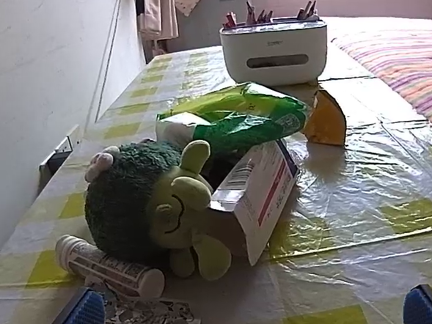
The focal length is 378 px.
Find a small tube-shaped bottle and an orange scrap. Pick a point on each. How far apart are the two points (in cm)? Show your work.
Small tube-shaped bottle: at (107, 266), depth ≈ 27.3 cm
Orange scrap: at (326, 122), depth ≈ 46.9 cm
Difference across the image ≈ 25.1 cm
Depth difference = 46.9 - 27.3 = 19.6 cm
Distance = sqrt(difference across the image^2 + depth difference^2) = sqrt(25.1^2 + 19.6^2) = 31.8 cm
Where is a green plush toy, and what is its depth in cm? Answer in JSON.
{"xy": [153, 207], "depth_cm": 25.8}
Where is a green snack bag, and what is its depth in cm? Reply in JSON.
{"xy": [236, 113], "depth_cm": 34.6}
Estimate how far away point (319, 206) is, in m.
0.363
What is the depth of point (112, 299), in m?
0.264
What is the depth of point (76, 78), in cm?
100.2
